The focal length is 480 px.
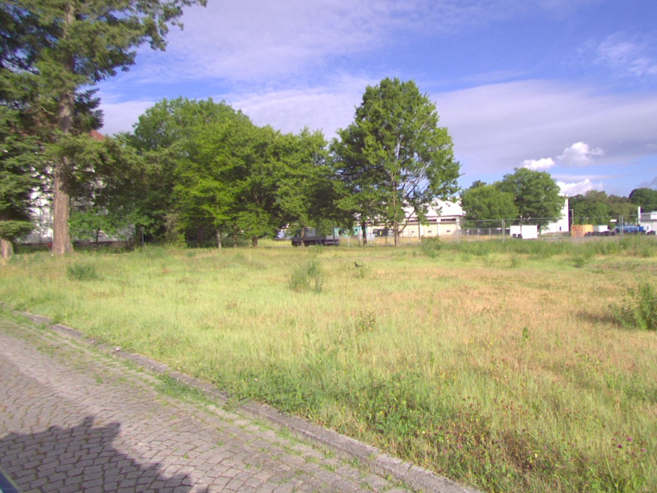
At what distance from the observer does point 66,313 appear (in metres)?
9.34

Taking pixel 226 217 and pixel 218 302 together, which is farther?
pixel 226 217

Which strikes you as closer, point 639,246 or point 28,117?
point 639,246

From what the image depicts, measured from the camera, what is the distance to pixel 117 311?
8641mm

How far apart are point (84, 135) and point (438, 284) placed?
2265 centimetres

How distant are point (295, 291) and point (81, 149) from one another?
18.3 metres

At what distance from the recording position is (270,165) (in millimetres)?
42921

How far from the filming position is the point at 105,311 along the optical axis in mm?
8934

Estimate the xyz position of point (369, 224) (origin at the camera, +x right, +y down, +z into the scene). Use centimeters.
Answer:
(323, -163, 3718)

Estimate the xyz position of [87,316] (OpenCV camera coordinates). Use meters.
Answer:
(-4.24, 1.19, 9.02)

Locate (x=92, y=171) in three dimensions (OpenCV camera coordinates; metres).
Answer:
(-12.84, -4.00, 27.60)

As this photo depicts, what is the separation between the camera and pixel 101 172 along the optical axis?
29.6 meters

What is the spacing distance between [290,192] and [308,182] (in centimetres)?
168

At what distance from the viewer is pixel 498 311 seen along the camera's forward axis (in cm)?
840

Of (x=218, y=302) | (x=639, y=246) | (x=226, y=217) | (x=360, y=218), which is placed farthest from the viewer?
(x=226, y=217)

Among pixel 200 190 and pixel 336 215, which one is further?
pixel 200 190

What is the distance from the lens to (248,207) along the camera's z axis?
41.6m

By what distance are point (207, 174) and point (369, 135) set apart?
16808 mm

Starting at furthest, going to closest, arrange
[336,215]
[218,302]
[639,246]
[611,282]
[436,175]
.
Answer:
[336,215] → [436,175] → [639,246] → [611,282] → [218,302]

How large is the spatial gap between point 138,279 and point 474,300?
1144 cm

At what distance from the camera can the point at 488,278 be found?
1389 cm

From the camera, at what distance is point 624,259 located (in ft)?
60.0

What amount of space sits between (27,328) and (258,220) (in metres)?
32.6
